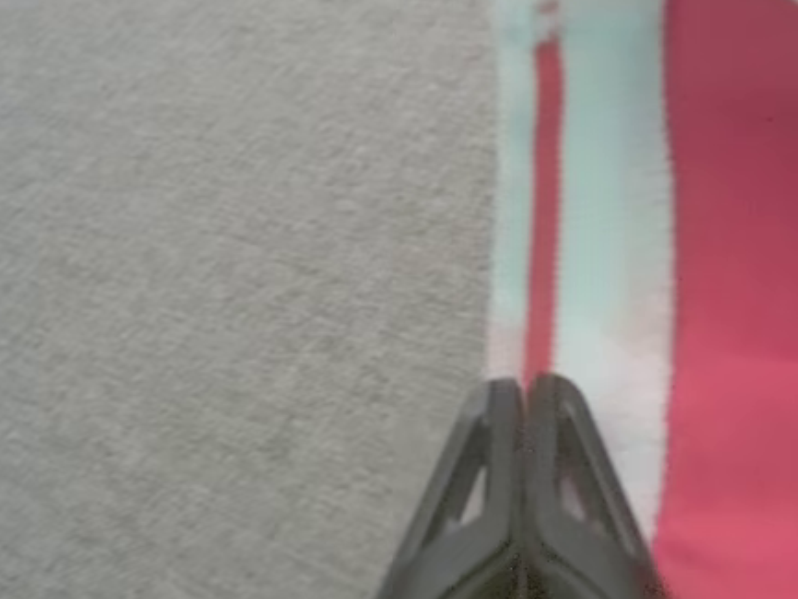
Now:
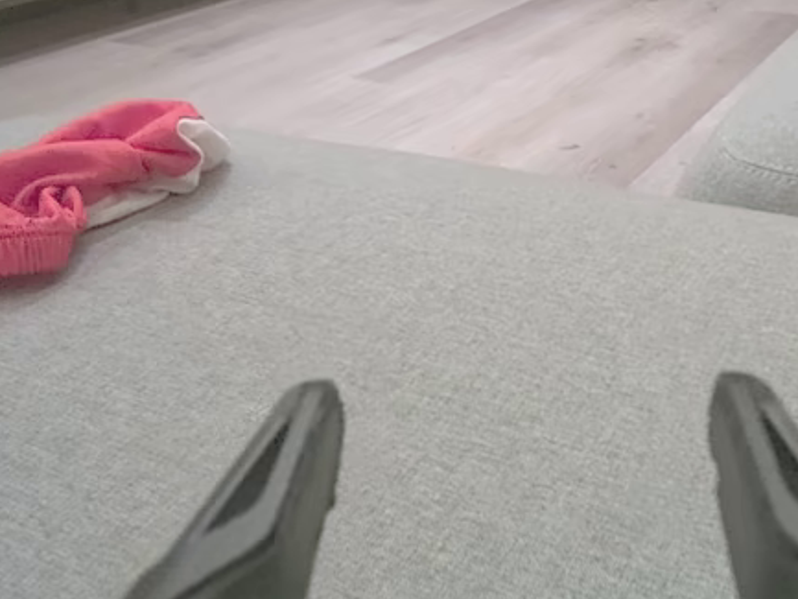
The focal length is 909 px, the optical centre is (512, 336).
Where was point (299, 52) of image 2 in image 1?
out of view
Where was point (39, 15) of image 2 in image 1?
out of view
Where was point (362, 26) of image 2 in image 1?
out of view
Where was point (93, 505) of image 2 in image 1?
out of view
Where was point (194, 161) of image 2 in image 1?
out of view
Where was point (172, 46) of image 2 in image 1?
out of view
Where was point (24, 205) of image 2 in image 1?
out of view
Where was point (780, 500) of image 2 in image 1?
on the gripper
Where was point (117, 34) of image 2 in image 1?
out of view
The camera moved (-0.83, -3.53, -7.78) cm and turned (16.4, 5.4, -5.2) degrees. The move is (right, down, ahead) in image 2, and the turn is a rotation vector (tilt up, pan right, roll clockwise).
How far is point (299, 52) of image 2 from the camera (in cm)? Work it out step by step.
Same point in image 1: out of view, so can't triangulate
Estimated depth: about 202.0 cm
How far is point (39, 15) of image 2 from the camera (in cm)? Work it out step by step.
Same point in image 1: out of view, so can't triangulate
Estimated depth: about 238.4 cm
